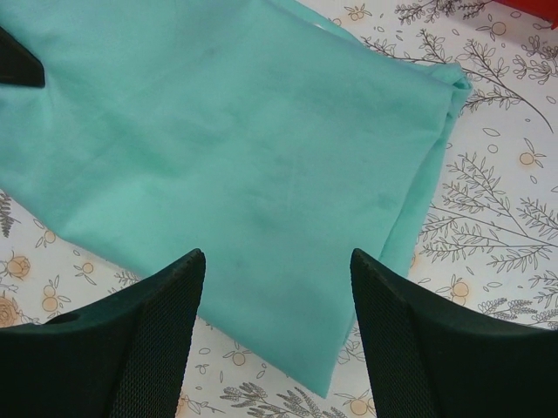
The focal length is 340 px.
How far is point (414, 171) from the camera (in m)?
0.215
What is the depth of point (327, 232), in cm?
21.8
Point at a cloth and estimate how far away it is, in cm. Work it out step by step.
Pixel: (235, 130)
Opposite edges: (18, 87), (414, 240)
Size in the image = sqrt((414 - 18)**2 + (240 - 87)**2) = 425 px
Physical size ~ 25.6 cm
Depth = focal length * physical size / size in the image = 340 * 25.6 / 425 = 20.5 cm
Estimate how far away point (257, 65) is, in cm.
21.9
